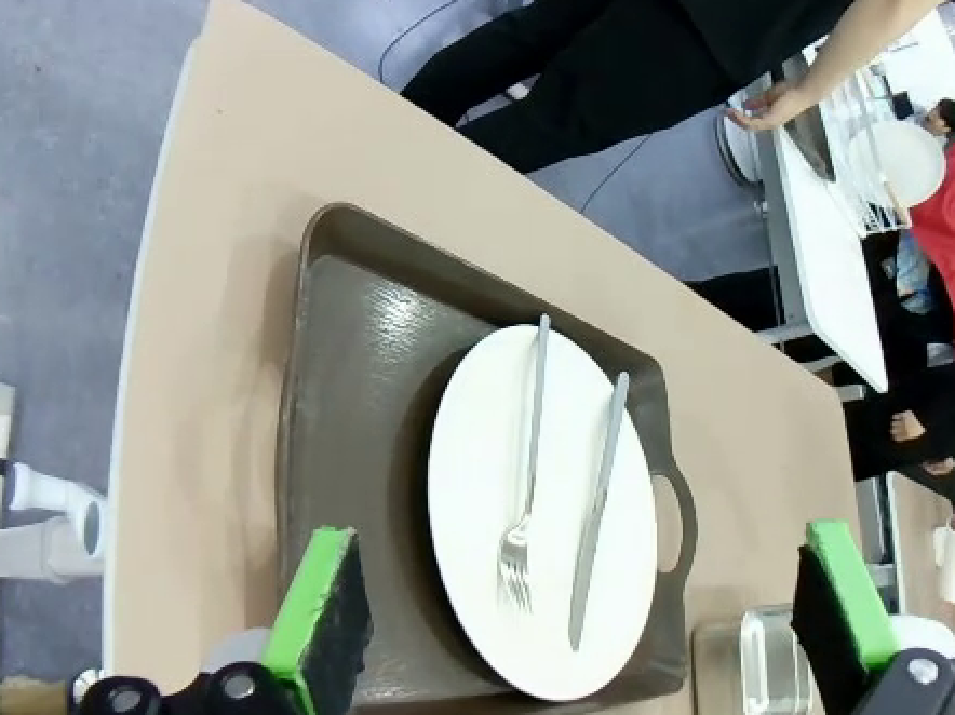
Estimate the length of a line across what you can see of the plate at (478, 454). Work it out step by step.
Physical size ≈ 25.1 cm
Opposite edges: (521, 326), (562, 697)
Size in pixels = sqrt((562 - 521)^2 + (697 - 326)^2) = 373 px
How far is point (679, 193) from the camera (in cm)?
309.4
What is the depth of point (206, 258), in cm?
36.9
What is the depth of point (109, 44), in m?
1.20
